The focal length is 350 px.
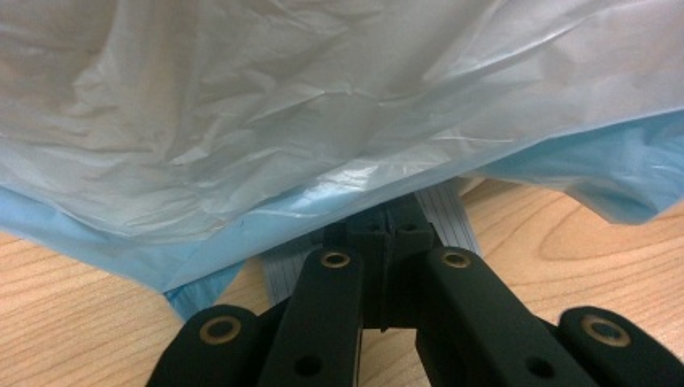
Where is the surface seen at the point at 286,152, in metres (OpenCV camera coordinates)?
(-0.010, -0.008, 0.065)

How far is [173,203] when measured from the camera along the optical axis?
0.07 m

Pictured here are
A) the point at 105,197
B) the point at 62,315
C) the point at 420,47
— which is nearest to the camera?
the point at 420,47

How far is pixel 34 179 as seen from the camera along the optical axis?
2.66 inches

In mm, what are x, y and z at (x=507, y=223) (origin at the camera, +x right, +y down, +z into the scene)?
(62, 11, 129)

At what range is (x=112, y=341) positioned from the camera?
11.0 centimetres

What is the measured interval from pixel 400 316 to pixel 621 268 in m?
0.09

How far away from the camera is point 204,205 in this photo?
0.247 feet

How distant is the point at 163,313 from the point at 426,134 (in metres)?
0.10

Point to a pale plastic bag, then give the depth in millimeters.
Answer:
[323,105], 56 millimeters

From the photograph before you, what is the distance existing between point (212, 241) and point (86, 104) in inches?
1.49

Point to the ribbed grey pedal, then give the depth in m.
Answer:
(442,212), 0.101 m

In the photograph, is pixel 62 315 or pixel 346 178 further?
pixel 62 315

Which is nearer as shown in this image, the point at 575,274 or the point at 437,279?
the point at 437,279

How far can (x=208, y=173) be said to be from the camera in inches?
2.57

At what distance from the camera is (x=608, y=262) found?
0.401 ft

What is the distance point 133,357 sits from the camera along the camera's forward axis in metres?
0.11

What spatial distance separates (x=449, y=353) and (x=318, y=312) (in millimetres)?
25

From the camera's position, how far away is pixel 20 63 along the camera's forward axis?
0.04 meters
